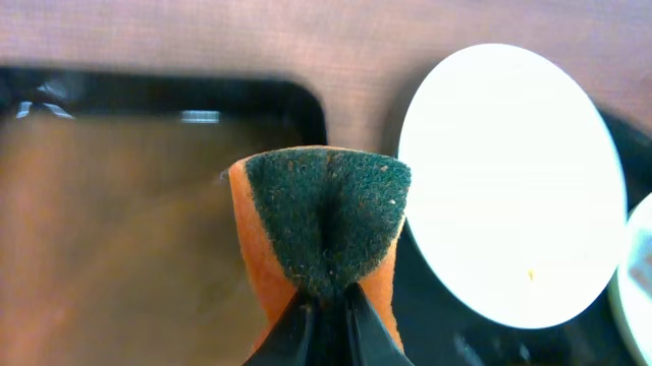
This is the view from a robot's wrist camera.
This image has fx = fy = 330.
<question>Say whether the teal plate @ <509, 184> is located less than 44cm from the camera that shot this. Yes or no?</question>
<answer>Yes</answer>
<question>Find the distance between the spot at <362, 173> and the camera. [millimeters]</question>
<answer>95mm</answer>
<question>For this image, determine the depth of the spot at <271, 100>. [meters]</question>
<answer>0.211m</answer>
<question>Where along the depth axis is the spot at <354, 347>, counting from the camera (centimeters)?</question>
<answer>6.2cm</answer>
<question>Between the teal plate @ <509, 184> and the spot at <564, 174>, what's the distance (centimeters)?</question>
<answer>5.1cm</answer>
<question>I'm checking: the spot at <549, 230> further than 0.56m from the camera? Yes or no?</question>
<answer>No</answer>
